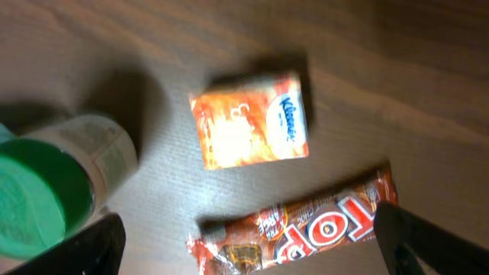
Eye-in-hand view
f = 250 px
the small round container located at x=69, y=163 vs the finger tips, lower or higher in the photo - Higher.
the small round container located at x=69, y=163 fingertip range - 4.2 in.
